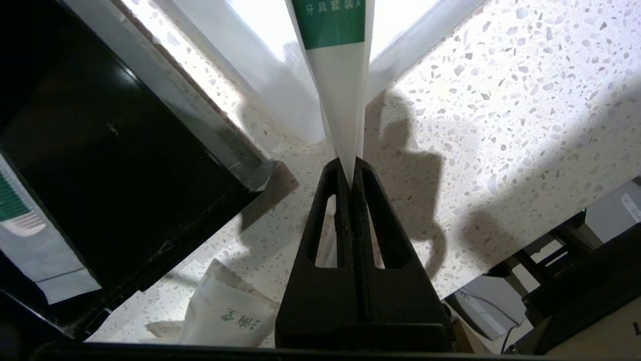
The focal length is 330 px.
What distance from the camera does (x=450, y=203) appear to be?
0.632ft

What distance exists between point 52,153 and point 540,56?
0.892ft

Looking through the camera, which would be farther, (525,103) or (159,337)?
(159,337)

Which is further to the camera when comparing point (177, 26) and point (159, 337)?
point (159, 337)

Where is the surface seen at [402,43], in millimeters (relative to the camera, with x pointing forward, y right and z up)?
(169, 42, 73)

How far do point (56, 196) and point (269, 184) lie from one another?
127mm

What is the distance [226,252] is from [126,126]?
0.10m

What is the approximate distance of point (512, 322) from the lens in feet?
3.13

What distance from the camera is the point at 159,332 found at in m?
0.24

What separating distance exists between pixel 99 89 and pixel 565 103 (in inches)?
9.77

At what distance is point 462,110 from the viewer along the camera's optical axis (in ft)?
0.58

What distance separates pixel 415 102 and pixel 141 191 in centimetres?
16.6

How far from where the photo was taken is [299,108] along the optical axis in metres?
0.18

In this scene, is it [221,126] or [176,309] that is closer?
[221,126]

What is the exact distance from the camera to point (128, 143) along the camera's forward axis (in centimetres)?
18.4

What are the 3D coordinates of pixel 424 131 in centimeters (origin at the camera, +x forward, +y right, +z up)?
(18.1, 5.8, 3.0)

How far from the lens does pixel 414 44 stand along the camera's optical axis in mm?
170

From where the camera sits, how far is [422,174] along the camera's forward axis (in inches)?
7.40

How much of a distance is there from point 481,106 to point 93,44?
20.5 cm

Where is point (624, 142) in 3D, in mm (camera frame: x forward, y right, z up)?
(174, 163, 23)

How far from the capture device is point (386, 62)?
0.17m
